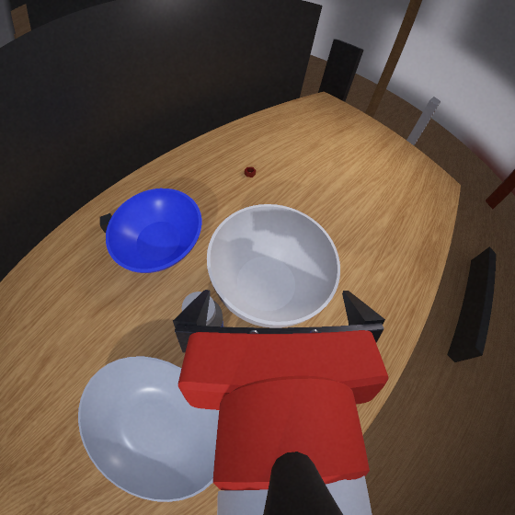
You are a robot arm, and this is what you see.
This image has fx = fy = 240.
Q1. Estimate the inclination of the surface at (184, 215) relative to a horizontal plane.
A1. 46°

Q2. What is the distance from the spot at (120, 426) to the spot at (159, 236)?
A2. 282 millimeters

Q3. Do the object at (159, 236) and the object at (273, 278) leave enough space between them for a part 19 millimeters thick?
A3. yes

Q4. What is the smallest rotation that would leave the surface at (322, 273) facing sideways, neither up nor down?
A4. 20°

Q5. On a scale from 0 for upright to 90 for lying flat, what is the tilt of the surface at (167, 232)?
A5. 90°

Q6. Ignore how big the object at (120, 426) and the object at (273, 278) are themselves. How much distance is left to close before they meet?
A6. 82 millimeters

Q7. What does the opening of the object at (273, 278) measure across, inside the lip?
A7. 148 millimeters

